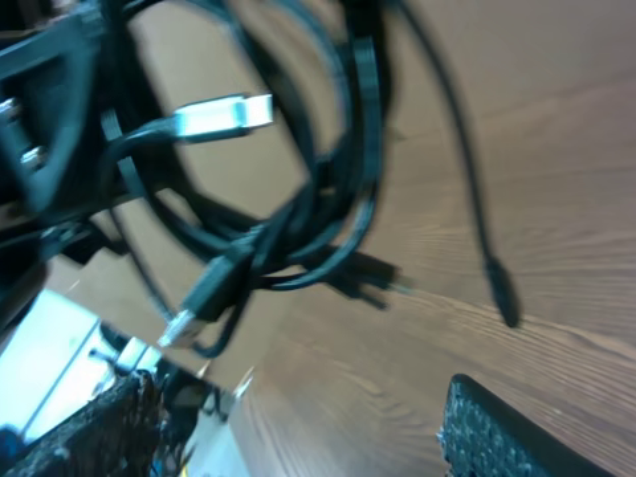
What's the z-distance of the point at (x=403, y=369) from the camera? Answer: Approximately 24.1in
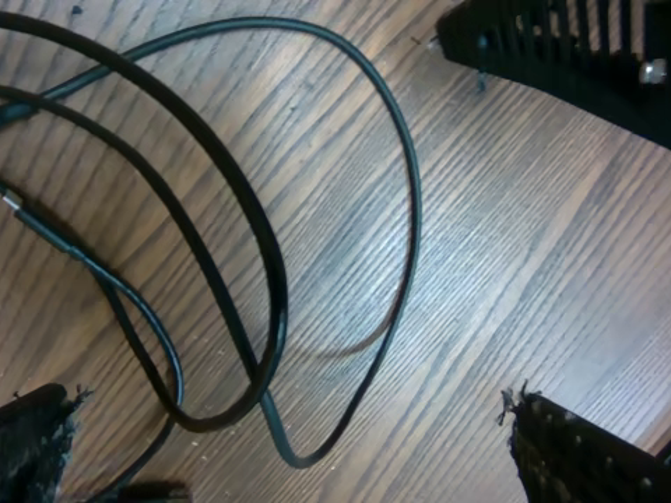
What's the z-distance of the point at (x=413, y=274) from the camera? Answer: Approximately 9.0in
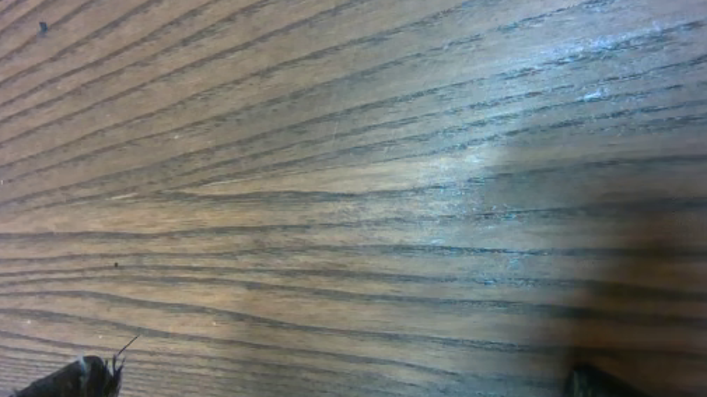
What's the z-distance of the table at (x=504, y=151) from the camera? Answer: Approximately 4.0in
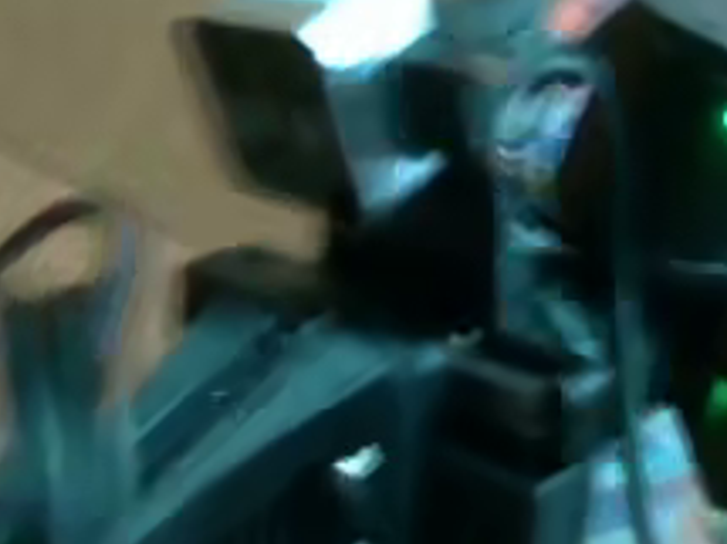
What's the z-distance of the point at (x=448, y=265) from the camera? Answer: Approximately 8.6in
